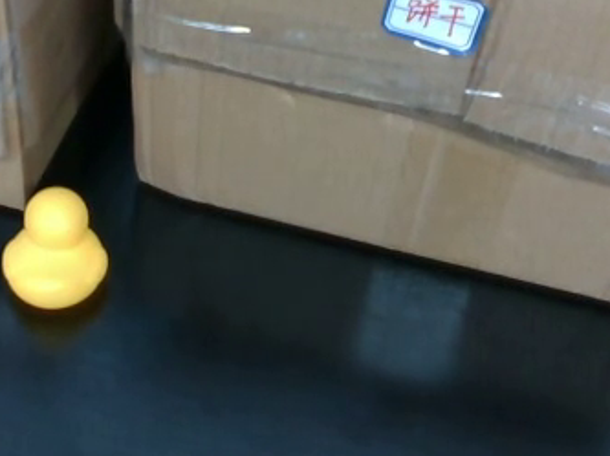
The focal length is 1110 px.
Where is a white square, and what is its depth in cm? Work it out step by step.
Position in the image: (438, 21)
Edge pixels: (386, 5), (480, 32)
Apparent span = sqrt((480 - 386)^2 + (32 - 5)^2) = 98 px
True span: about 3.8 cm
Distance from the camera = focal length * true span / apparent span = 1110 * 3.8 / 98 = 43.0 cm
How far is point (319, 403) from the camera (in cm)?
49.3
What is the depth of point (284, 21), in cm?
45.8
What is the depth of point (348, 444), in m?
0.481
